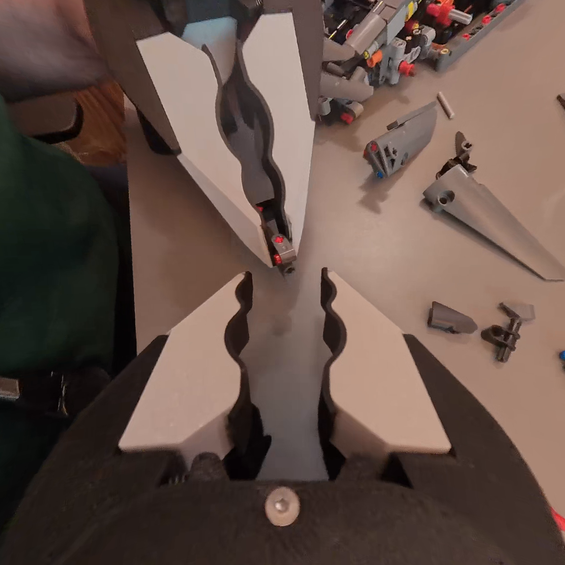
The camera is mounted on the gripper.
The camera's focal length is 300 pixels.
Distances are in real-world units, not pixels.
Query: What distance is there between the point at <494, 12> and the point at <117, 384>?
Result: Approx. 346 millimeters
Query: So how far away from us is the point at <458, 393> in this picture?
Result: Approx. 72 millimeters
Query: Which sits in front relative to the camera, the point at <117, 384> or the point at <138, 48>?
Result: The point at <117, 384>
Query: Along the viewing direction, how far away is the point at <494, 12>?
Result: Approx. 237 millimeters
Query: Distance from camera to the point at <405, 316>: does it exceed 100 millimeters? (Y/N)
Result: Y
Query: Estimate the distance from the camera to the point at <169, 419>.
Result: Approx. 65 millimeters
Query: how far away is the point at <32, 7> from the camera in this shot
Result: Approx. 183 millimeters
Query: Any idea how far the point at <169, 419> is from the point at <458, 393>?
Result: Approx. 70 millimeters
